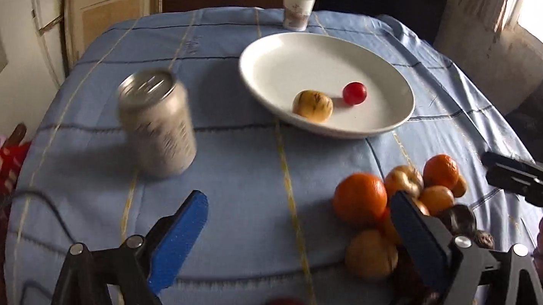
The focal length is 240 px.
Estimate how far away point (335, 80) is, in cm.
36.2
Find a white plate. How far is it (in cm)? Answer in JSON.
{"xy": [302, 61], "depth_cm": 38.4}
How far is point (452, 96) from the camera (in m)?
0.40
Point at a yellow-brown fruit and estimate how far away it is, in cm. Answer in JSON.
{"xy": [313, 106], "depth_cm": 24.2}
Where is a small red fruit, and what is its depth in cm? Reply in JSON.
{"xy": [354, 93], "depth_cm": 30.2}
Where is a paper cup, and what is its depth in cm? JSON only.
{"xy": [298, 10], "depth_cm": 45.9}
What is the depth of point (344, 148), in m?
0.27
